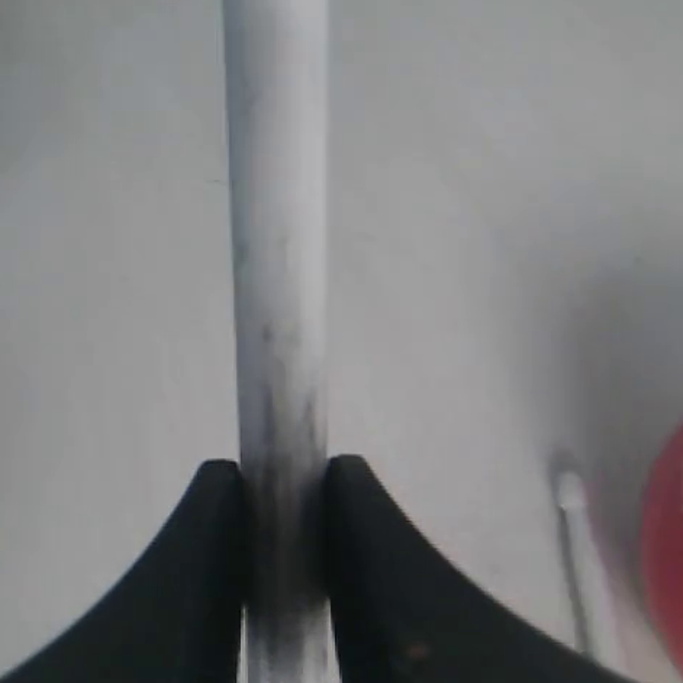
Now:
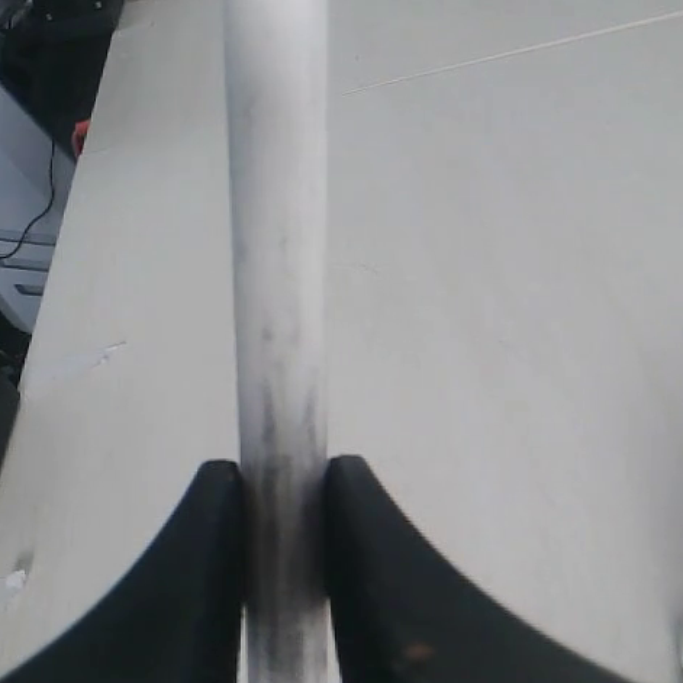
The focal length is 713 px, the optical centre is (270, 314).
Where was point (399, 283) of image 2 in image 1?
hidden
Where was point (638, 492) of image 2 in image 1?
[505, 352]
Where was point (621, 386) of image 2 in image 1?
[481, 254]
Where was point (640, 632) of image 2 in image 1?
[518, 482]
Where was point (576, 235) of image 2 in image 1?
[426, 112]
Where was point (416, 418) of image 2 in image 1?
hidden
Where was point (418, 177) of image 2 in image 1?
hidden
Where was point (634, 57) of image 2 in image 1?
out of view
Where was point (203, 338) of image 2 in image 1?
[71, 280]
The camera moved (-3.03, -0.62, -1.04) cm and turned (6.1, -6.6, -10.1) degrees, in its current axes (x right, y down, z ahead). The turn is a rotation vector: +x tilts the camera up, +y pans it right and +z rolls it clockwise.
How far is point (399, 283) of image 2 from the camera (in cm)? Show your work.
In image 1: hidden, so can't triangulate
Depth by eye: about 52.2 cm
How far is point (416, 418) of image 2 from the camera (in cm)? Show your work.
In image 1: hidden, so can't triangulate
Depth by eye: about 43.8 cm
